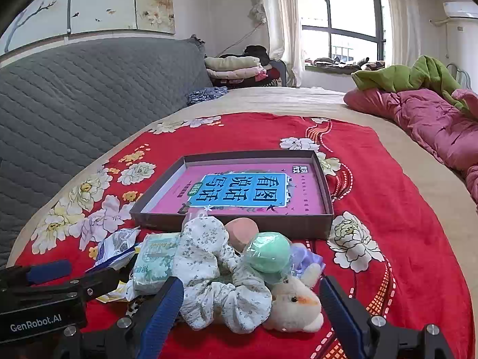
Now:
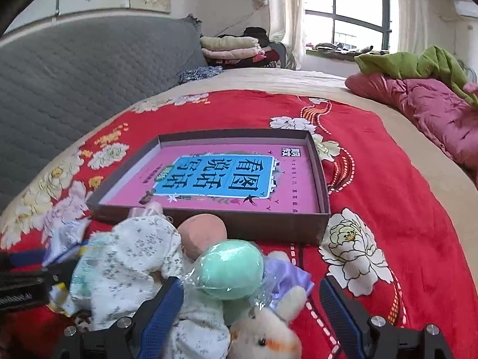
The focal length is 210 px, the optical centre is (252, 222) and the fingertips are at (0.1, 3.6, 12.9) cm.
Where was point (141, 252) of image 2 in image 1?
[207, 240]
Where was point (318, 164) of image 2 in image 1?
[323, 178]
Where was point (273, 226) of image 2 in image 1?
[292, 225]
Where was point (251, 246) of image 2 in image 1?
[281, 235]
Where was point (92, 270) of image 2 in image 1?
[154, 260]
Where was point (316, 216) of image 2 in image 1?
[323, 217]
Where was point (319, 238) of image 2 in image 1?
[327, 233]
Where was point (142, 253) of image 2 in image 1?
[208, 241]
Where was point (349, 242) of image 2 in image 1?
[349, 234]
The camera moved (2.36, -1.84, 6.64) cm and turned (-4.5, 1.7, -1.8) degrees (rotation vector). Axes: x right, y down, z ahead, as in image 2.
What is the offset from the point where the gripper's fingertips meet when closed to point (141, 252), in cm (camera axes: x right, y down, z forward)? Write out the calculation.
Same point in image 1: (207, 240)
Lens distortion: too large to triangulate
Depth ≈ 11.9 cm
Right of the camera ≈ -7.1 cm
Down from the camera ≈ 1.9 cm
From the fingertips = (right, down, depth) - fingertips = (-7.1, 1.9, 11.9) - (0.1, 3.6, 12.9) = (-7.2, -1.7, -1.0) cm
Between the fingers? no
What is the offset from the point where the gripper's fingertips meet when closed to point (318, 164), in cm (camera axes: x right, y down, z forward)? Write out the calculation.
Same point in image 1: (323, 178)
Lens distortion: small
Corrected for the turn = (323, 178) rotated by (4.5, -1.7, 1.8) degrees = (319, 163)
Shift in x = 319 - 318 = 1 px, too small to triangulate
Depth ≈ 25.5 cm
Right of the camera ≈ 8.5 cm
Down from the camera ≈ -7.6 cm
From the fingertips = (right, down, depth) - fingertips = (8.5, -7.6, 25.5) - (0.1, 3.6, 12.9) = (8.4, -11.2, 12.6) cm
Between the fingers? no
